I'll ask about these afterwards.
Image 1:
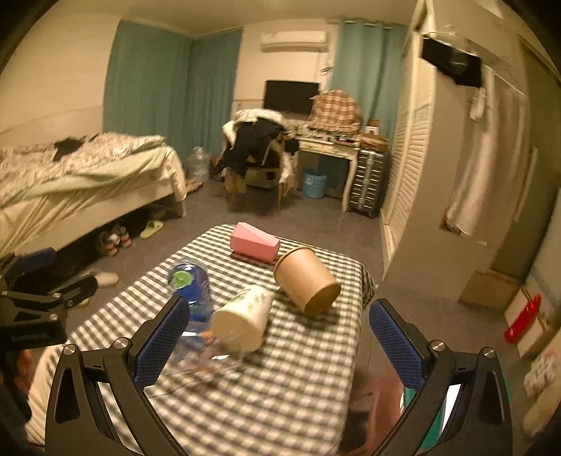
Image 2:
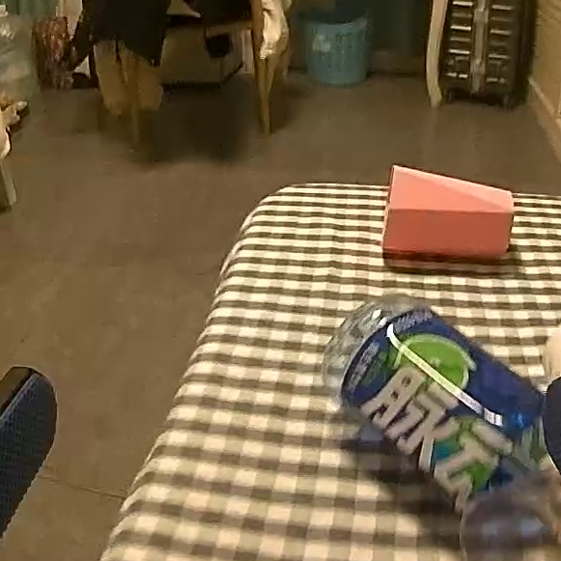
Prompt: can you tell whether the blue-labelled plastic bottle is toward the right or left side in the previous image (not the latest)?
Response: Left.

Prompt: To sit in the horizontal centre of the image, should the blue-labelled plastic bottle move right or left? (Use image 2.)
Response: Left.

